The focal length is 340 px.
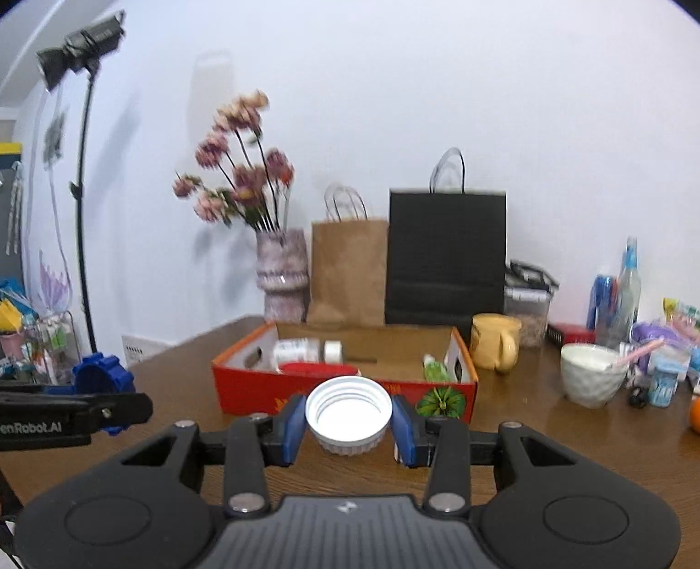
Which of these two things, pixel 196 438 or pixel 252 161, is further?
pixel 252 161

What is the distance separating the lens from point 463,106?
72.1 centimetres

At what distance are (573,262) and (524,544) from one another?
832mm

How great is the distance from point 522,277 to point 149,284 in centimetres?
123.5

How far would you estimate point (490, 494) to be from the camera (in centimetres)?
25.4

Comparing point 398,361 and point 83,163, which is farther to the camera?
point 83,163

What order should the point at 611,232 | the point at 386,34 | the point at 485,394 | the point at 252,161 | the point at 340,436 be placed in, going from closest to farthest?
the point at 340,436
the point at 485,394
the point at 611,232
the point at 386,34
the point at 252,161

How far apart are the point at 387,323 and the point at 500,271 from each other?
27.1 cm

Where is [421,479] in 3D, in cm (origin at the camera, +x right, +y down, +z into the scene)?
(7.0, 18.8, 28.7)

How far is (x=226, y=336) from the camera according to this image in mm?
762

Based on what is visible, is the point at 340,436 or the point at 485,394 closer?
the point at 340,436

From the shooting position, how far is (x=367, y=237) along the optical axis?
0.791 m

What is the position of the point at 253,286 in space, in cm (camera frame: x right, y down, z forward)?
(-28.6, 0.2, 98.9)

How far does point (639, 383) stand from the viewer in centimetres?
41.1

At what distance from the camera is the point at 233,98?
36.24 inches

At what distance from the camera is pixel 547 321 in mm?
732

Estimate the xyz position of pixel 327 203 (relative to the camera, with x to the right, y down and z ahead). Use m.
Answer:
(-0.058, -0.212, 0.870)

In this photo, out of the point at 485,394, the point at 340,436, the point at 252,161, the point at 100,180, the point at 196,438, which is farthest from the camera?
the point at 100,180

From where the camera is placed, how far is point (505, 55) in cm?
65.6

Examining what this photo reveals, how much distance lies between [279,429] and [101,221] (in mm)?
1603

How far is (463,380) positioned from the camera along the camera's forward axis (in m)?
0.415

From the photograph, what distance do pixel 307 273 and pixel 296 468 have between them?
1.991 feet

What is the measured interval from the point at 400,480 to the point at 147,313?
4.060 ft
